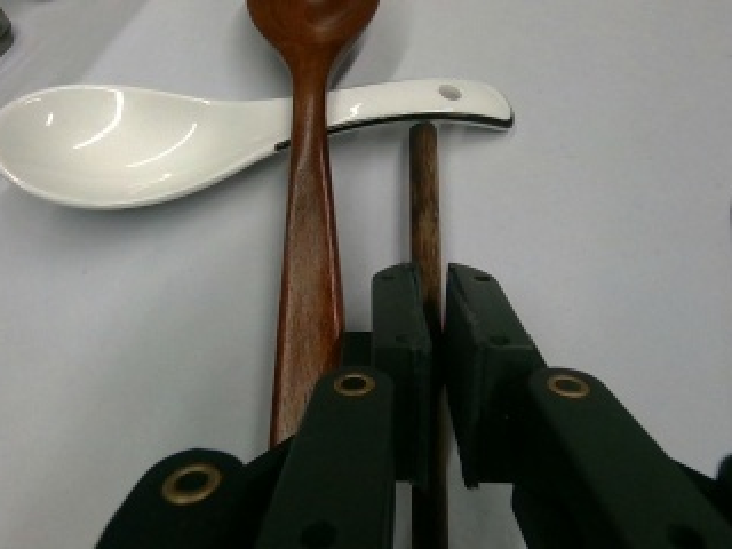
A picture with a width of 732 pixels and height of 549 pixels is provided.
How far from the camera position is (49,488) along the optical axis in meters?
0.106

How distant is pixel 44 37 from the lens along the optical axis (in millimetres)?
173

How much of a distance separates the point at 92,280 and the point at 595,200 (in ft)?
0.438

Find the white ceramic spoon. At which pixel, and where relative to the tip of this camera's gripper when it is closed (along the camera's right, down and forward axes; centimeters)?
[186, 131], offset (-6.4, -4.5, 2.5)

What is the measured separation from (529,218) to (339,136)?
5.9cm

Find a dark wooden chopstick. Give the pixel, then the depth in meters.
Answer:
[426,216], 0.120 meters

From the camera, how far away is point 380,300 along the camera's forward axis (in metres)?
0.091

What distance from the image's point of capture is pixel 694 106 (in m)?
0.145

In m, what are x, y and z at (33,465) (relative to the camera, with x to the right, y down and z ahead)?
(-0.071, 0.041, 0.108)

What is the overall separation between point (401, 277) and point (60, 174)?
8.8cm

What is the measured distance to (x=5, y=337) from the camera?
0.122 m

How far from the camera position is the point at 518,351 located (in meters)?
0.072

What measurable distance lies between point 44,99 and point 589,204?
14.5 cm

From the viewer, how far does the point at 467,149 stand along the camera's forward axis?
0.464 feet

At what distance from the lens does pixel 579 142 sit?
5.54 inches

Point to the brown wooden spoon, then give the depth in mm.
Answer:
[312,216], 115 mm

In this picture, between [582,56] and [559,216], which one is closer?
[559,216]

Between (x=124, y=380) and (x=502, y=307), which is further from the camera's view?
(x=124, y=380)

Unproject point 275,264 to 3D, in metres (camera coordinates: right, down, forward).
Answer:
(-0.023, -0.003, 0.128)

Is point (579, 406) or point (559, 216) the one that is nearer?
point (579, 406)
